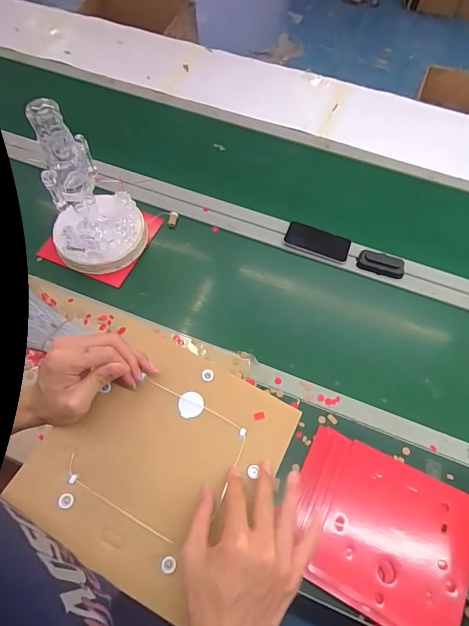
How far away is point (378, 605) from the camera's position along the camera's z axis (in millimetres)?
575

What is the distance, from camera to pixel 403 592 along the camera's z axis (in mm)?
581

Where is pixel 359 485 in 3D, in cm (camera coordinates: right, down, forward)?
(21.6, 29.9, 66.1)

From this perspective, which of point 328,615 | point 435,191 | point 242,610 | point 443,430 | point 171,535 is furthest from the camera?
point 328,615

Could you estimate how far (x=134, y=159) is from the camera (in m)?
1.264

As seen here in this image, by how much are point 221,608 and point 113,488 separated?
144 mm

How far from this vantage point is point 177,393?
1.341ft

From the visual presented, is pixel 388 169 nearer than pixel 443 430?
No

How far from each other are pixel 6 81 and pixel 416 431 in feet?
5.165

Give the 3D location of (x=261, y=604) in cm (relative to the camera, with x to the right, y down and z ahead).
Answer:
(2.0, 21.8, 28.5)

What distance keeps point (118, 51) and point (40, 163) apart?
1.982 feet

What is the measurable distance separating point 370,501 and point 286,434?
1.170 ft

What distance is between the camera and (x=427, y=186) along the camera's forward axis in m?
1.048

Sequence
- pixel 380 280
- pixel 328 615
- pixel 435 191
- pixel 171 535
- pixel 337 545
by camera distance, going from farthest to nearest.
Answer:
pixel 328 615, pixel 435 191, pixel 380 280, pixel 337 545, pixel 171 535

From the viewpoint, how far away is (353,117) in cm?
113.5

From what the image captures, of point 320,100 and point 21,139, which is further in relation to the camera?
point 320,100

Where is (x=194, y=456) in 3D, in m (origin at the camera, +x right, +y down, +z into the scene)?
(-0.041, 0.146, 0.387)

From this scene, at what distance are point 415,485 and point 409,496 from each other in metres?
0.021

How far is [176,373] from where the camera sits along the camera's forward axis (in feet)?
1.379

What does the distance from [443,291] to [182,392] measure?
2.380 ft

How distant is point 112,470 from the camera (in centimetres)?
37.4

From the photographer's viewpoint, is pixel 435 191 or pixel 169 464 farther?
pixel 435 191

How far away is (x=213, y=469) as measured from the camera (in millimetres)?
382
